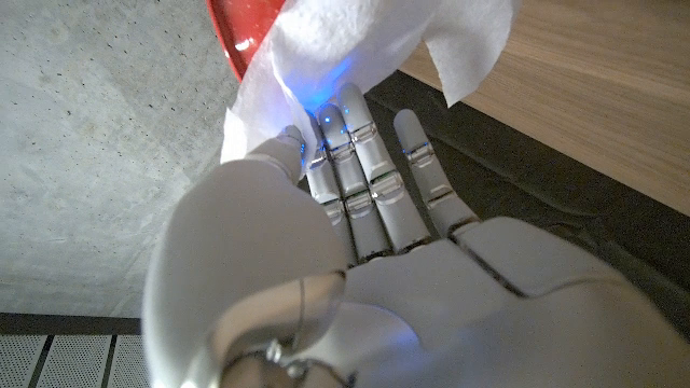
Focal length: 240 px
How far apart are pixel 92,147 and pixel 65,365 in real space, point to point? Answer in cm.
Approximately 83.4 centimetres
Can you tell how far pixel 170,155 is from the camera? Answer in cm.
Approximately 83.2 centimetres
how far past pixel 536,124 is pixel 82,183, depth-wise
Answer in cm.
Approximately 38.4 centimetres
